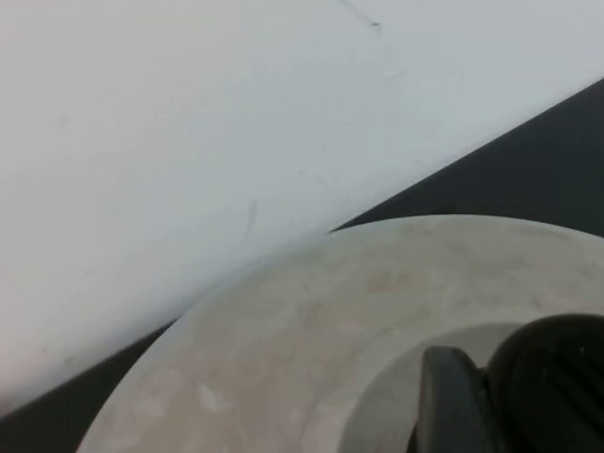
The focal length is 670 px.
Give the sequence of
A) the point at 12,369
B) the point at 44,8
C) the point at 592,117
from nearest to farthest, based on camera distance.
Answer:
the point at 44,8 < the point at 12,369 < the point at 592,117

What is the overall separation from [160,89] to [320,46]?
0.344 ft

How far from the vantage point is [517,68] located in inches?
20.60

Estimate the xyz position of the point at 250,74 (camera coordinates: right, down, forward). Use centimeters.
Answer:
(-3.0, -8.9, 39.6)

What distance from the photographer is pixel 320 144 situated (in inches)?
17.84

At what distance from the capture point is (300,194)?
1.533 ft

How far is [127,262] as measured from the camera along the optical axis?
41.7 cm

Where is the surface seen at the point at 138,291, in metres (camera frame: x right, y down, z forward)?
(-0.104, 0.042, 0.433)

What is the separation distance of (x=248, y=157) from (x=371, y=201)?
12.3 cm

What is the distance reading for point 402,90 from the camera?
0.47 metres

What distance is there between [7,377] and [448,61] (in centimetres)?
35.6

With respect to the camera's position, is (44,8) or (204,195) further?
(204,195)

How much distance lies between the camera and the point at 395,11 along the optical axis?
1.414ft

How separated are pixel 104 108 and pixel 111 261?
9.8 centimetres

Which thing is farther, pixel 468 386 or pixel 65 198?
pixel 65 198

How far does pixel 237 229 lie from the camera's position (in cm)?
45.2

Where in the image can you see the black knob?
[581, 400]

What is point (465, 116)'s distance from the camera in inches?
20.46
